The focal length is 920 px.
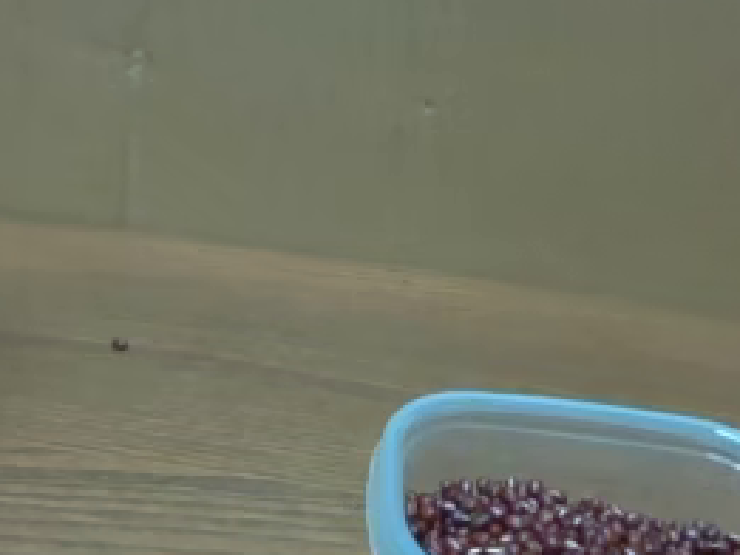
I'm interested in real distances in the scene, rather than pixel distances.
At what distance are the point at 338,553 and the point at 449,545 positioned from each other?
69mm

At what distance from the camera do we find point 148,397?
17.74 inches

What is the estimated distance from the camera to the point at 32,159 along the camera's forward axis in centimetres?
61.6

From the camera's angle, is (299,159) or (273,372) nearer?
(273,372)

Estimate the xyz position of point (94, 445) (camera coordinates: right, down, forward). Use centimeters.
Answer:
(-12.4, 7.6, 41.0)

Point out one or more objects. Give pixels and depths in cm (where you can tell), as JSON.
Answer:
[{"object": "brown cardboard wall", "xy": [506, 29], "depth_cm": 57.3}, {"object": "clear tub", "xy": [562, 428]}]

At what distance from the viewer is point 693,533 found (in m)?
0.35

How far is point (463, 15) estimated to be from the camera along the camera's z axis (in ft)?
1.87

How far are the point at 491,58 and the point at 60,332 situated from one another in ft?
1.01

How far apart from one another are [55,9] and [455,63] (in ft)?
0.84

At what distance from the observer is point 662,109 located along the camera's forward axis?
0.59 metres

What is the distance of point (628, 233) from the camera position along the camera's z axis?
62.4 centimetres

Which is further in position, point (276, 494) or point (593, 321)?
point (593, 321)

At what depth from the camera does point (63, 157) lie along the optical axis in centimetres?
61.4

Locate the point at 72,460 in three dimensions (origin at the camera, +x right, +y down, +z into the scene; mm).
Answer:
(-131, 80, 397)

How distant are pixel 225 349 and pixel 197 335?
0.02 meters

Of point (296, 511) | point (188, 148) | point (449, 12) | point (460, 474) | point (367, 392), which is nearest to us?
point (460, 474)

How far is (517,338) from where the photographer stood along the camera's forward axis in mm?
564
